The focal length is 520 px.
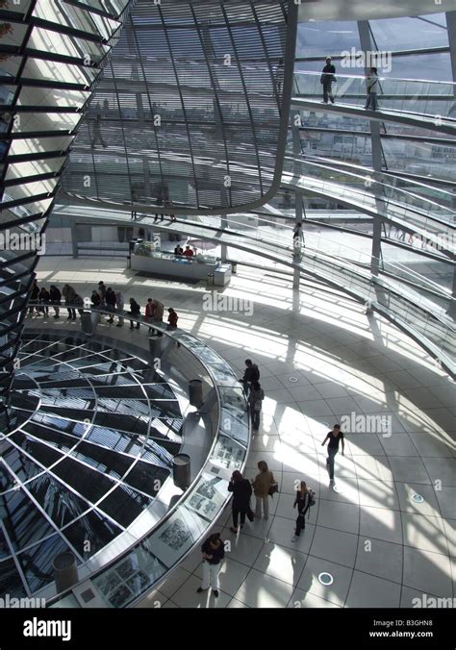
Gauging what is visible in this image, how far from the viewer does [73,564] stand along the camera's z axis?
30.6 feet

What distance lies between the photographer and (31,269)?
13203 millimetres

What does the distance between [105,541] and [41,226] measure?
25.0 ft

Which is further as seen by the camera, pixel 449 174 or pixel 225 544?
pixel 449 174

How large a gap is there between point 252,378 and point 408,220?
318 inches

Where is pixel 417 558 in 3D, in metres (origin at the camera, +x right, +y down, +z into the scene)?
(3.90, 4.81, 10.74)

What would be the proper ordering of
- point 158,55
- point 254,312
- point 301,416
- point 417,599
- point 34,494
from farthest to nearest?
point 254,312 > point 158,55 > point 301,416 > point 34,494 > point 417,599

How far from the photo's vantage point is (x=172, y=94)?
19.7 m

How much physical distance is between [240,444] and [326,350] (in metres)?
7.85

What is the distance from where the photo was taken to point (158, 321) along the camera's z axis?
20750mm

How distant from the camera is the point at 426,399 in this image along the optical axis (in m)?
16.5

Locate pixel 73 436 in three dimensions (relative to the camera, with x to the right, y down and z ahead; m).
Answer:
(-4.08, 2.93, 13.75)

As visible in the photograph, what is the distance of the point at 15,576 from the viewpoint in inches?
404

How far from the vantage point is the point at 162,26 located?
17.4m

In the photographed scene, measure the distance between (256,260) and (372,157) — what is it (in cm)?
1027

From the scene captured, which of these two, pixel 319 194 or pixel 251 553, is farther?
pixel 319 194

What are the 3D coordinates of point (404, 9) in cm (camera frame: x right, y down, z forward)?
(465, -833, 1373)

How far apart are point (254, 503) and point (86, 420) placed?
5313mm

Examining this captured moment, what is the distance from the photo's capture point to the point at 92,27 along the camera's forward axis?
10.8 metres

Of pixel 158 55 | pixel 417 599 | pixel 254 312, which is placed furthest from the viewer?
pixel 254 312

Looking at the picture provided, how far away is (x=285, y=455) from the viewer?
46.1ft

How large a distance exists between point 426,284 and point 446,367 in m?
8.23

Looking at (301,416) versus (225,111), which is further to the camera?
(225,111)
